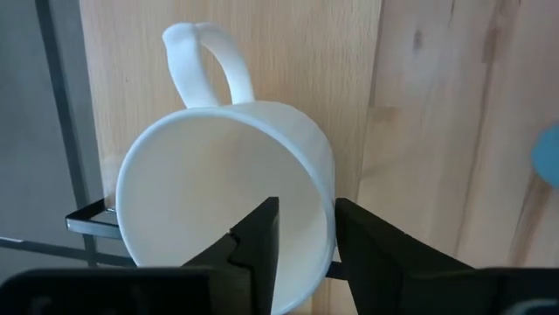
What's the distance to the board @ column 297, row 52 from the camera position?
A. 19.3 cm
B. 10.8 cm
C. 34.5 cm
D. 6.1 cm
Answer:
A
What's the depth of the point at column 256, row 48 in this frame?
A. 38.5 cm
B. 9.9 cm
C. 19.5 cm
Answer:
C
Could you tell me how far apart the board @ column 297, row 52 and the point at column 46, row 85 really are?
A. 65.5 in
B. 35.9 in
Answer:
A
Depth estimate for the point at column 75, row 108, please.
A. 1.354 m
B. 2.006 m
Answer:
A
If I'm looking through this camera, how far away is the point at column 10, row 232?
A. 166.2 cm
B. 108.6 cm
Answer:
A
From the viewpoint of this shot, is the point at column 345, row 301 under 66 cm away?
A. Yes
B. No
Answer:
A
